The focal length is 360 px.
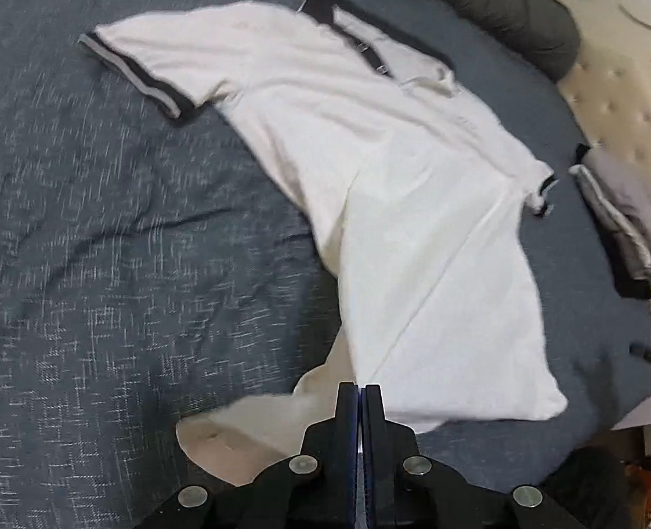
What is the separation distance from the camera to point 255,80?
1.022 ft

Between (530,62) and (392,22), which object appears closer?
(392,22)

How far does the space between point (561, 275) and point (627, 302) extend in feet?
1.13

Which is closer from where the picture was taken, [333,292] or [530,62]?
[333,292]

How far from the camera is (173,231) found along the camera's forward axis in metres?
0.25

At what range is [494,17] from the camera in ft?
2.62

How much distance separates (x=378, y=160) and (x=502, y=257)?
0.621ft

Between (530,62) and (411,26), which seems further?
(530,62)

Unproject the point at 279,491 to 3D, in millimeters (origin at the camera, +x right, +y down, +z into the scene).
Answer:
(-11, 47, 64)

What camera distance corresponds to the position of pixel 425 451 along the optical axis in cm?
26.2

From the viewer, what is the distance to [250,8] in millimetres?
352

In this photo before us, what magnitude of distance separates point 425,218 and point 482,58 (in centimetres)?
68.5

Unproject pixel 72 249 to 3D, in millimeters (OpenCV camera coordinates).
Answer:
(-171, -14, 198)

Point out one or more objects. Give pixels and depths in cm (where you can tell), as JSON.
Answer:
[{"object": "blue bed cover", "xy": [65, 250], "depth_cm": 19.5}, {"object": "dark bolster", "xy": [501, 0]}, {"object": "white polo shirt", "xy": [385, 163], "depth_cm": 36.6}]

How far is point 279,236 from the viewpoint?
0.956 feet

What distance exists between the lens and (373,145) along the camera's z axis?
1.216 feet

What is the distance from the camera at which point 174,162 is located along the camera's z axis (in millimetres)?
266

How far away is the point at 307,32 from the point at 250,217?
10.97 inches
